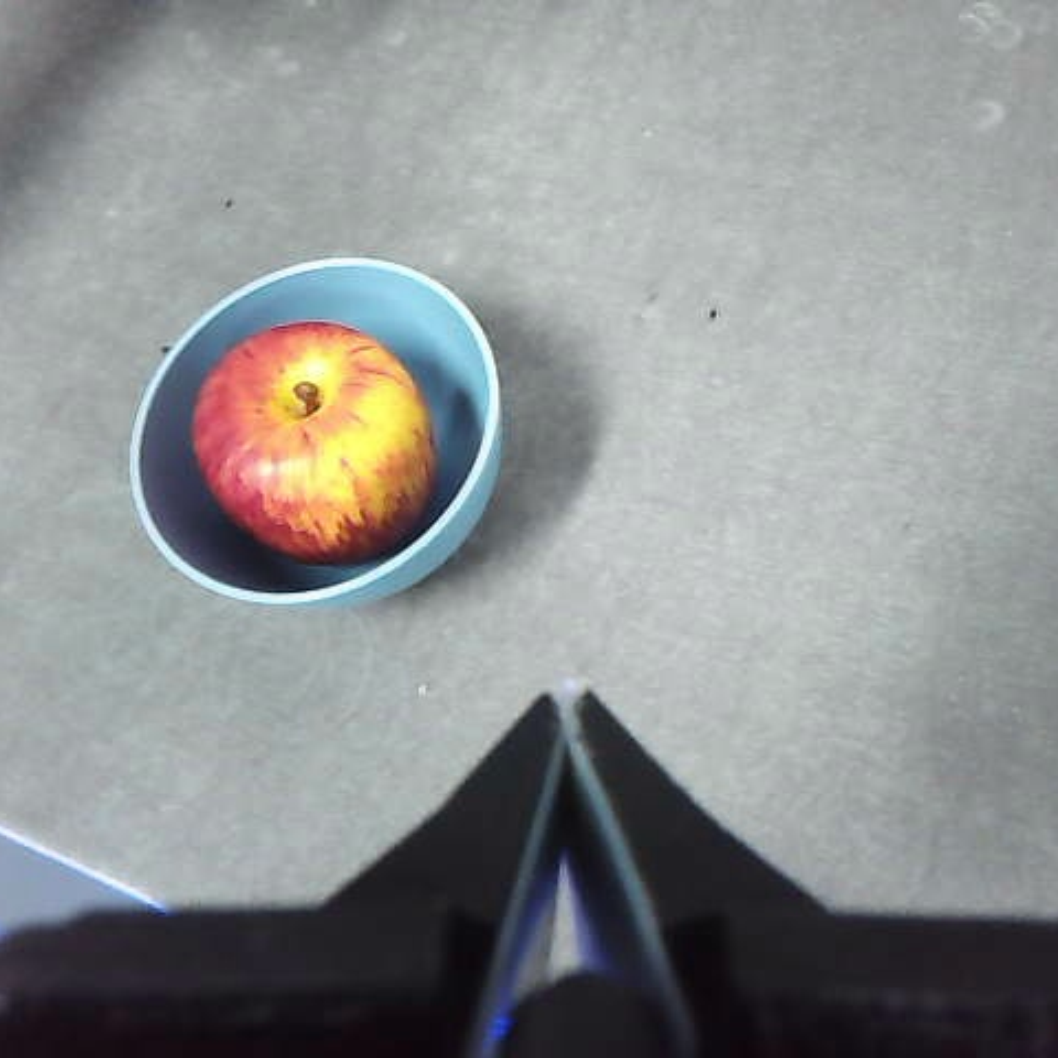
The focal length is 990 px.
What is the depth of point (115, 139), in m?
0.450
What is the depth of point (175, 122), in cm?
44.8
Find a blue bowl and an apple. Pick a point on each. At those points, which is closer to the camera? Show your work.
Blue bowl: pixel (384, 298), depth ≈ 34.2 cm
Apple: pixel (311, 428), depth ≈ 29.6 cm
Comparison: 29.6 < 34.2
Closer to the camera: apple
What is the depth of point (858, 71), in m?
0.391
